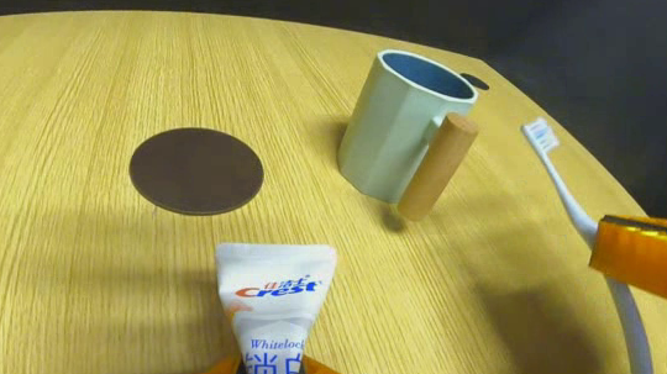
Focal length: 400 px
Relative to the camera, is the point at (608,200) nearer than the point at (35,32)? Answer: No.
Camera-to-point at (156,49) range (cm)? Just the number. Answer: 41.3
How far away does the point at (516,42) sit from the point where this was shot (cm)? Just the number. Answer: 79.5
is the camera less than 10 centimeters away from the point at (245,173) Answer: No.
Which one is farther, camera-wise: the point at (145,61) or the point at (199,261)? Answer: point at (145,61)
